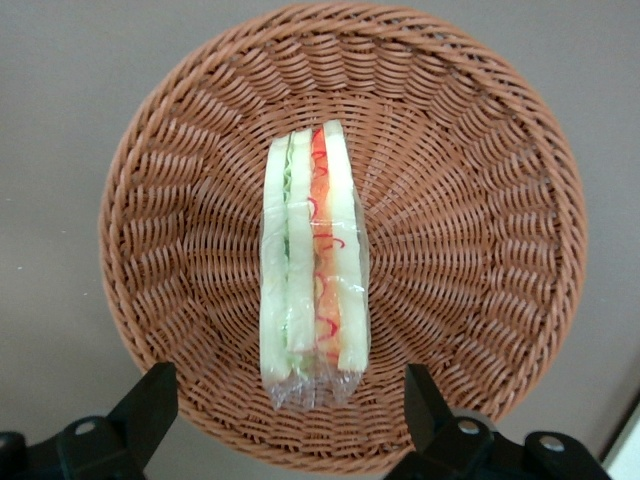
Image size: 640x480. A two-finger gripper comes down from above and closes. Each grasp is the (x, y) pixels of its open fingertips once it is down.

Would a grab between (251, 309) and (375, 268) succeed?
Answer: Yes

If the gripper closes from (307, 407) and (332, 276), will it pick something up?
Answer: No

